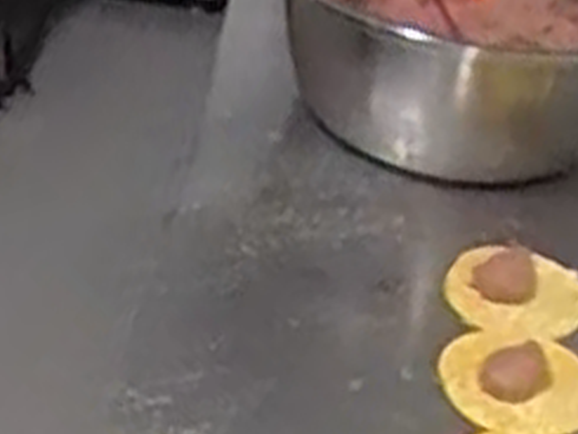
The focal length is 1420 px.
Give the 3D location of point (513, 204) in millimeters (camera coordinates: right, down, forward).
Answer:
(143, -8, 899)

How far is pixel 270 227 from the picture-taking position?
0.860 metres

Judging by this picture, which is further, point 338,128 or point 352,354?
point 338,128

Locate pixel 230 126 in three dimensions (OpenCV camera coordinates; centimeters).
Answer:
(-3.9, -6.0, 95.3)

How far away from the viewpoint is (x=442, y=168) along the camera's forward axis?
90.9cm

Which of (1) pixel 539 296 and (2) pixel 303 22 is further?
(2) pixel 303 22

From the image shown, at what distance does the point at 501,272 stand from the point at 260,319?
0.467ft

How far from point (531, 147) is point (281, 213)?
17.9cm

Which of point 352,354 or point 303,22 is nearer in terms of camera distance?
point 352,354

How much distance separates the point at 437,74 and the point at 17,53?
1.681 m

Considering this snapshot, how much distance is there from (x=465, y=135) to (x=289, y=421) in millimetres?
267

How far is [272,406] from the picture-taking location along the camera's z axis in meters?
0.732

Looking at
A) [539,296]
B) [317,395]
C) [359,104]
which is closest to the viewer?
[317,395]

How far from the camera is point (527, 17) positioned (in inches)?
39.80

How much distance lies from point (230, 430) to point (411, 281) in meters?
0.171

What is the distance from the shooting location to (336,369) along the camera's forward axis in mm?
752

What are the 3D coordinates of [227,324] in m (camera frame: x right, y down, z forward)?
(-0.034, 0.060, 0.793)

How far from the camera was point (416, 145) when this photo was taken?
894 mm

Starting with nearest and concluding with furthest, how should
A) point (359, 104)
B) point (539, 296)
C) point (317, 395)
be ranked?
1. point (317, 395)
2. point (539, 296)
3. point (359, 104)

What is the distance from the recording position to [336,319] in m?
0.797

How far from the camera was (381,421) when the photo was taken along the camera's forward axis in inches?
28.26

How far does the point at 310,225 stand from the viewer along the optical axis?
867mm

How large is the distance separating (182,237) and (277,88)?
0.510ft
